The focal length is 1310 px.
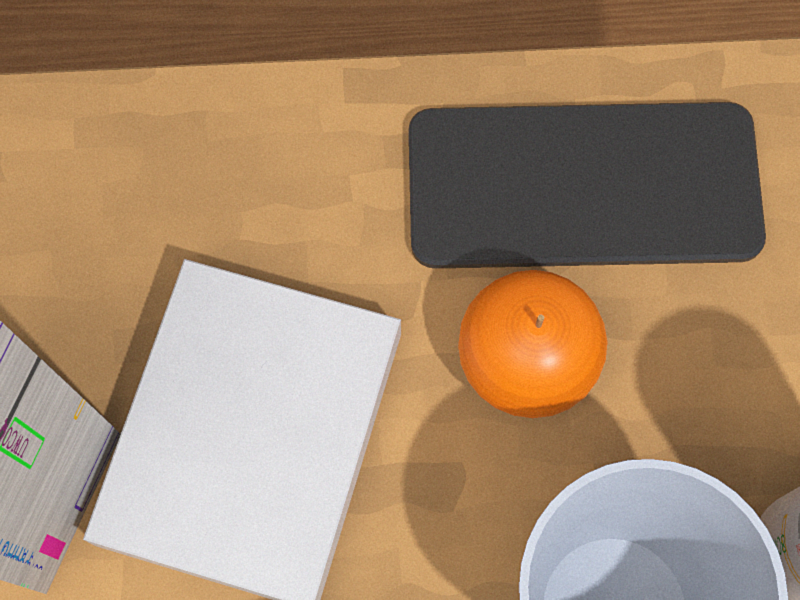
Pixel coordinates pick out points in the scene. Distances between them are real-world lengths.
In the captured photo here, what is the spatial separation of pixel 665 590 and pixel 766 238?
0.532ft

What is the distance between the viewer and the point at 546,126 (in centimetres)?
58.8

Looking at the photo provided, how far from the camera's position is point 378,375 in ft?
1.77

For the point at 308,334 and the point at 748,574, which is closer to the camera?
the point at 748,574

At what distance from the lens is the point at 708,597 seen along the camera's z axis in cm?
50.5

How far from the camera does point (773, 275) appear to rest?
575 millimetres

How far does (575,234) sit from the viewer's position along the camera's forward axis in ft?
1.88

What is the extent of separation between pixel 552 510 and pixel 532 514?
94 millimetres

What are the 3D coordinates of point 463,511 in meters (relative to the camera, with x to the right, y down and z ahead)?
(0.026, 0.088, 0.546)

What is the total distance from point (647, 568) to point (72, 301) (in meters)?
0.27

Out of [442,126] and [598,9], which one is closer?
[442,126]

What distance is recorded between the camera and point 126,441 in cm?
53.1

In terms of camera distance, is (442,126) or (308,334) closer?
(308,334)

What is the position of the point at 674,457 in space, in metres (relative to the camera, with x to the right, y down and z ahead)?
(0.115, 0.066, 0.552)

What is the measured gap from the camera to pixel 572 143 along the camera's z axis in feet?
1.92

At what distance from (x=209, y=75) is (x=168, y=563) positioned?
22.6 centimetres

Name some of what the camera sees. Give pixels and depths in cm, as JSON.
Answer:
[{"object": "box", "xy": [246, 434], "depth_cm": 53.1}]

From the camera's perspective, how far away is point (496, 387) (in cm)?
51.9
